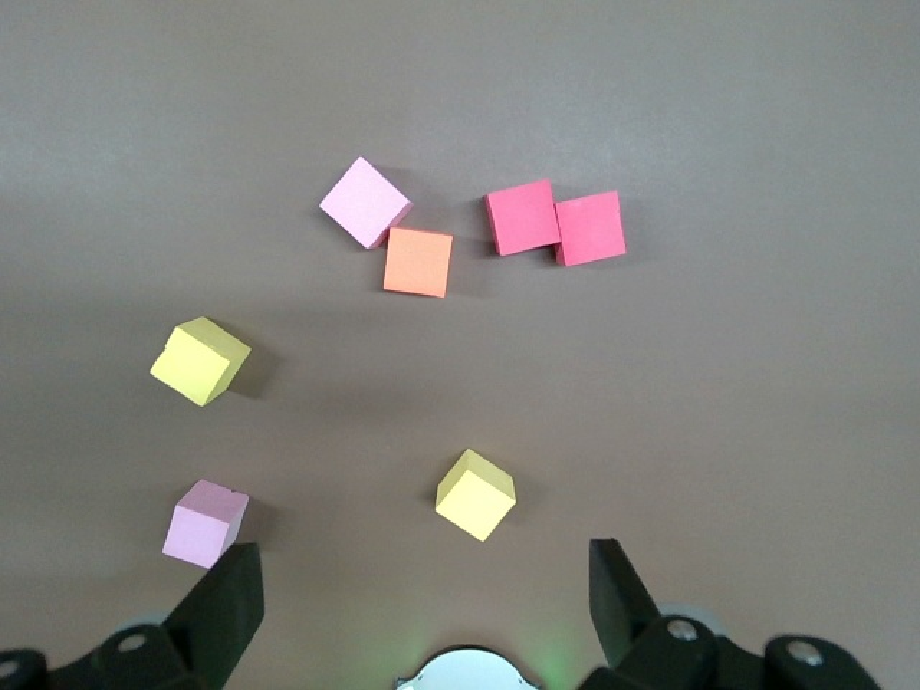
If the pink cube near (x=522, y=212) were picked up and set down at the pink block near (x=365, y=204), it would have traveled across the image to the left.
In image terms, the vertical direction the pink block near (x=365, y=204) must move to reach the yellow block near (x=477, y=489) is down.
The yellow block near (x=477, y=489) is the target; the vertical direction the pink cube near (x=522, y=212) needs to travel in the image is down.
